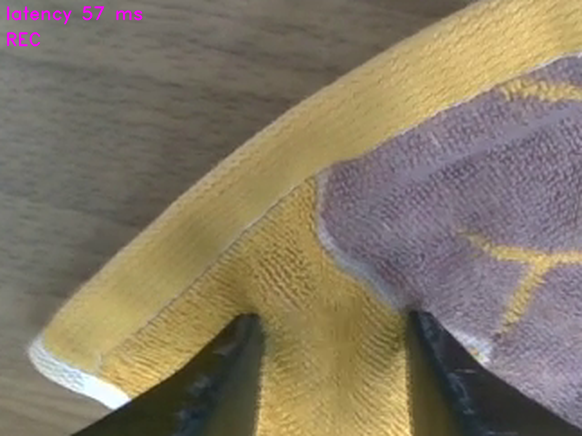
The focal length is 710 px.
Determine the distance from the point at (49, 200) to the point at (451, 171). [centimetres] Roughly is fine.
The point at (49, 200) and the point at (451, 171) are 8 centimetres apart.
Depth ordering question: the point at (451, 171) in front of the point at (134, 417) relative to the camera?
No.
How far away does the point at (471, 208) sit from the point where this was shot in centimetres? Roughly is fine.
The point at (471, 208) sits 14 centimetres from the camera.
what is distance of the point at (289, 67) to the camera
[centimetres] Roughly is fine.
In this image, the depth of the point at (289, 67) is roughly 13 centimetres.
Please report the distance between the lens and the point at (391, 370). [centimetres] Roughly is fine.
The z-distance from the camera to the point at (391, 370) is 15 centimetres.
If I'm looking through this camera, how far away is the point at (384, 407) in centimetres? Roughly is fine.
Measured from the camera, the point at (384, 407) is 15 centimetres away.
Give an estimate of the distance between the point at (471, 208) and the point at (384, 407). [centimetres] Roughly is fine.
The straight-line distance between the point at (471, 208) and the point at (384, 407) is 5 centimetres.
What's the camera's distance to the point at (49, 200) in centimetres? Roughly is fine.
Judging by eye, the point at (49, 200) is 14 centimetres from the camera.
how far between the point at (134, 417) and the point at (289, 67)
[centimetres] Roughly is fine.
Going straight from the point at (134, 417) to the point at (289, 67) covers 7 centimetres.
